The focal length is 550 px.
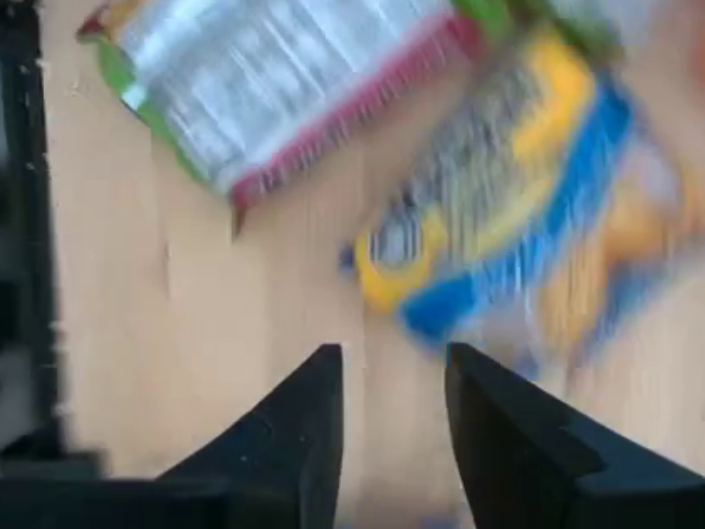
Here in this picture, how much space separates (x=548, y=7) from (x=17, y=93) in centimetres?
21.5

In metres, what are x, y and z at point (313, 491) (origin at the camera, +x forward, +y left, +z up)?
(0.065, 0.005, -0.027)

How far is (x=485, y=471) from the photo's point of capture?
0.082m

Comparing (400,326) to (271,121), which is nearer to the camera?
(271,121)

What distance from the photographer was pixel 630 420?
0.776 feet

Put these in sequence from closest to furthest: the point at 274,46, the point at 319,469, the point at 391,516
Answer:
the point at 319,469 < the point at 274,46 < the point at 391,516

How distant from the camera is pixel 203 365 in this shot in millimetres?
243

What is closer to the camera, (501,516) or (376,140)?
(501,516)

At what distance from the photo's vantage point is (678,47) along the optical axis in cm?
21.8

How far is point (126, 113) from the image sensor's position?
0.232m

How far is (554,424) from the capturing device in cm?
7.1

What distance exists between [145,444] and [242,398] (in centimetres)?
5.2

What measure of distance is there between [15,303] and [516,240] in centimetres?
21.8

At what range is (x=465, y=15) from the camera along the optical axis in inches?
7.60

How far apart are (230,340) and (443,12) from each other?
0.158 meters

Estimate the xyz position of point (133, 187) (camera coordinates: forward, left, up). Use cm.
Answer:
(23.5, 9.5, 3.3)

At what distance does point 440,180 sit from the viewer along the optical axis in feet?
0.661
